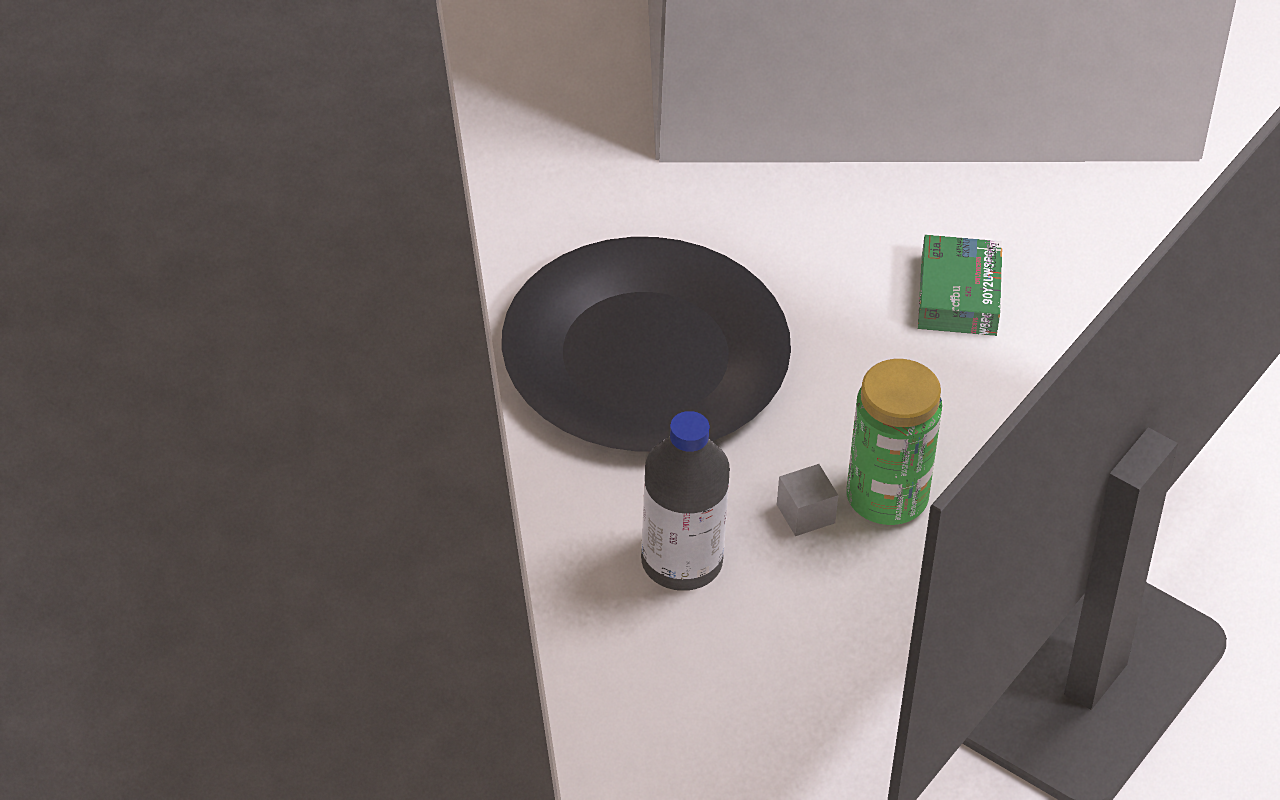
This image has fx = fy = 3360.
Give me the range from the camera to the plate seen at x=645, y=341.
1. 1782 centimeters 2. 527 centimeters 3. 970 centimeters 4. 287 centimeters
4. 287 centimeters
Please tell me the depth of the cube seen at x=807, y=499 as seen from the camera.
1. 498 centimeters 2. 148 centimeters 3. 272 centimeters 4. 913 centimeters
3. 272 centimeters
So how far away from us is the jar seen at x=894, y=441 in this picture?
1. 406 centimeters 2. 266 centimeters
2. 266 centimeters
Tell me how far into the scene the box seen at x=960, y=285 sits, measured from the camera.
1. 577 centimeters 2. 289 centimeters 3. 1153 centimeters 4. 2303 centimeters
2. 289 centimeters
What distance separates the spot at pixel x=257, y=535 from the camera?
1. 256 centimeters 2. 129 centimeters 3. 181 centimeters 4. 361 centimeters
4. 361 centimeters
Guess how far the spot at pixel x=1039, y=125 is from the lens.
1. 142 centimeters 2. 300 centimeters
2. 300 centimeters
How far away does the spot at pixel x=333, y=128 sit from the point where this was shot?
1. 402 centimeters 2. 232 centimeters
1. 402 centimeters
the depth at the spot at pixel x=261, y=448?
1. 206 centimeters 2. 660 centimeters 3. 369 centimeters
3. 369 centimeters
